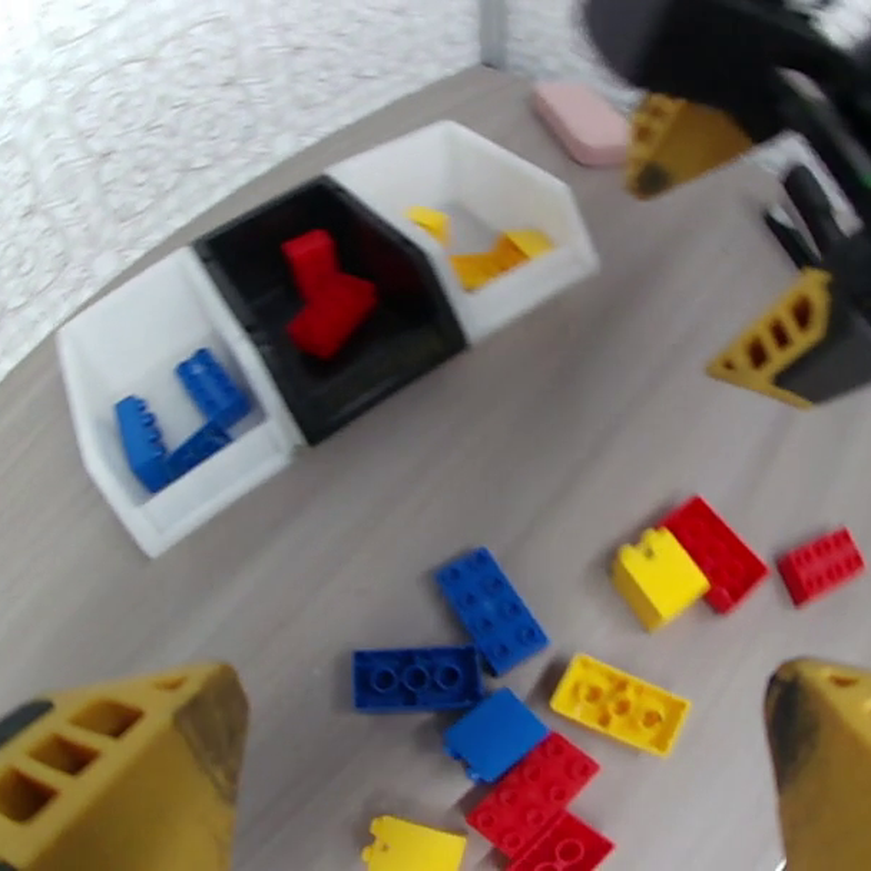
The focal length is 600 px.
After spinning the image a full circle, would the red brick at pixel (568, 844) lie left or right of centre?
Answer: right
Would a robot that believes the red brick at pixel (568, 844) is further left than the yellow brick at pixel (410, 848) in this view be mistaken?
Answer: yes
